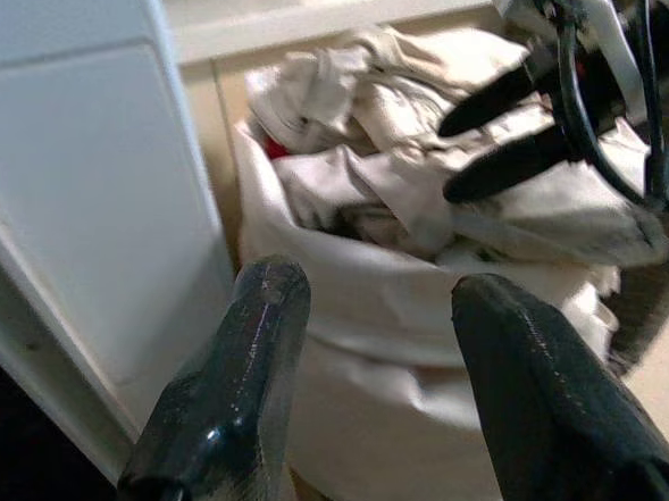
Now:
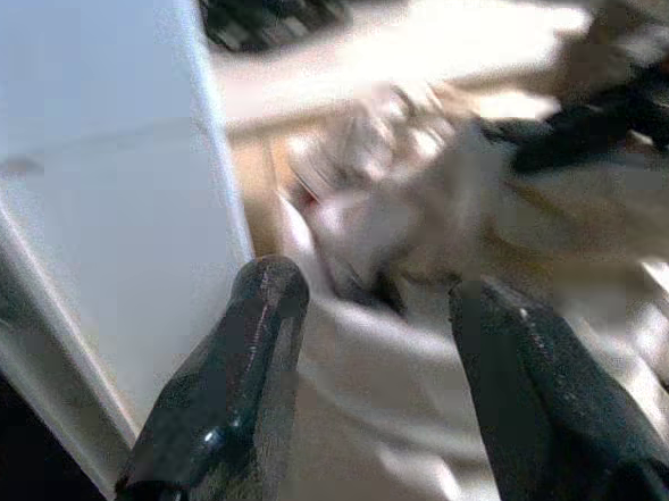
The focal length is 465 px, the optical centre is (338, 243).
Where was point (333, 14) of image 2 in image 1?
out of view
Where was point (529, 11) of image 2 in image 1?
out of view
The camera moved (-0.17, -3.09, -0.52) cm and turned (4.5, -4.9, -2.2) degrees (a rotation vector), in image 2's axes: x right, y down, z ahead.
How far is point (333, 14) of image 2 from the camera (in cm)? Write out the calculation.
Match in image 1: out of view, so can't triangulate
Depth by eye ≈ 85.1 cm
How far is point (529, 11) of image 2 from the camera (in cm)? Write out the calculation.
Match in image 1: out of view, so can't triangulate
Depth by eye ≈ 86.4 cm
